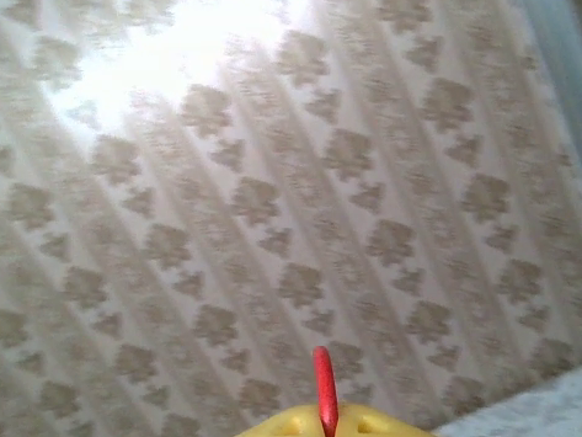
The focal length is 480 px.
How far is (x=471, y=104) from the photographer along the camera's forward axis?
613 millimetres

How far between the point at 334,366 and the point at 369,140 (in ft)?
1.092

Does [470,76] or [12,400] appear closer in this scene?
[470,76]

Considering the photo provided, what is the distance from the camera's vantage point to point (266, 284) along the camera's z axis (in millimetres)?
686

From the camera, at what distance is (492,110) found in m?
0.613

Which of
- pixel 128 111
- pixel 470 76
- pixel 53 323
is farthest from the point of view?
pixel 53 323

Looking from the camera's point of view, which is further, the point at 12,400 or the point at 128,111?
the point at 12,400

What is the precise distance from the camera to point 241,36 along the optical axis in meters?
0.617

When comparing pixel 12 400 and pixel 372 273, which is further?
pixel 12 400

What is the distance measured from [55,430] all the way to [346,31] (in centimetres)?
73.5

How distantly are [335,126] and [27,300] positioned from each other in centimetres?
50.9

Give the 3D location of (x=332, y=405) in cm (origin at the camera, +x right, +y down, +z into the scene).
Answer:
(0.8, 3.4, 8.4)

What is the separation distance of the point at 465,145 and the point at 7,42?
59.9 centimetres

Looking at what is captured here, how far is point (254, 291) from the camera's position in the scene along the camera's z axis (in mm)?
689

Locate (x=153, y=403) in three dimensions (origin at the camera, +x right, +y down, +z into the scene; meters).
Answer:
(-0.213, 0.285, 0.739)

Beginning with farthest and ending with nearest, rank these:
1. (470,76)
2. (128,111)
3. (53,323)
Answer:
(53,323) → (128,111) → (470,76)

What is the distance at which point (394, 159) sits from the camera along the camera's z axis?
63.6 cm

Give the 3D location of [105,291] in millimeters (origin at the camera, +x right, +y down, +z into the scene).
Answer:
(-267, 105, 704)

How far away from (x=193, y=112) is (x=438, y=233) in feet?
1.198

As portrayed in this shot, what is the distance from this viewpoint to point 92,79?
0.641 meters

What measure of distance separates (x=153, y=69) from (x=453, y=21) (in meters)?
0.381

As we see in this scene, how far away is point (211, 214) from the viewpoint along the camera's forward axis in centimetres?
67.0

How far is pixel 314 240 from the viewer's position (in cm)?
66.7
